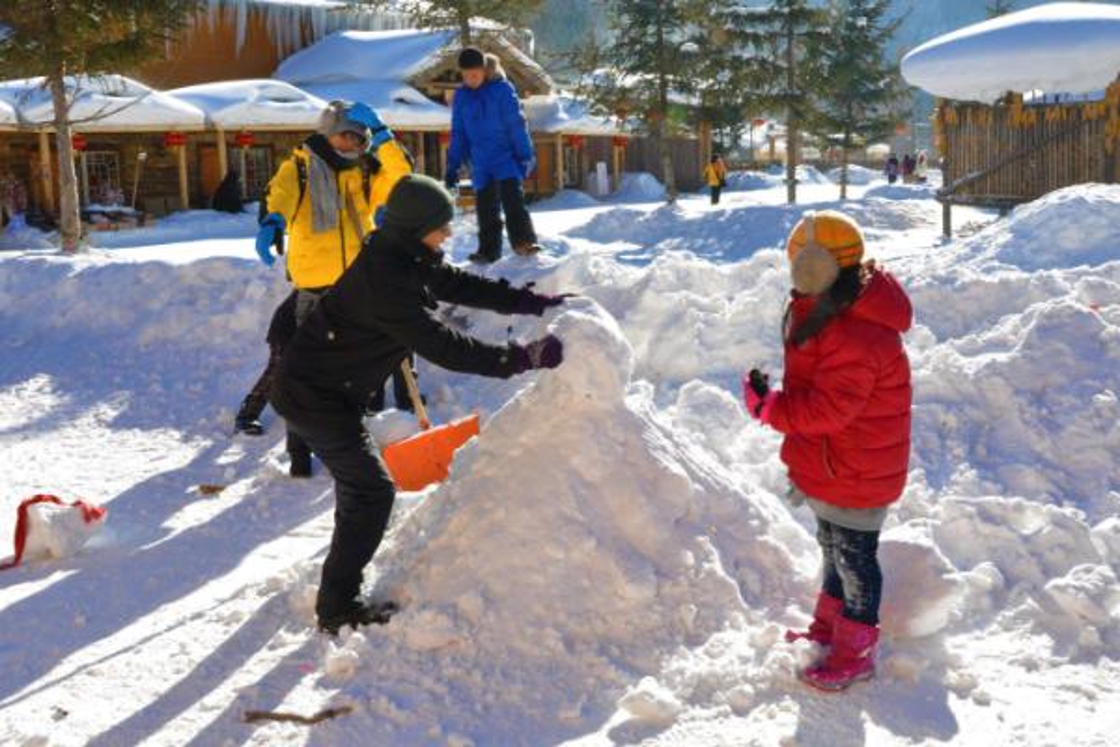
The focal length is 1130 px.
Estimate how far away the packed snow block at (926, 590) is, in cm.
356.6
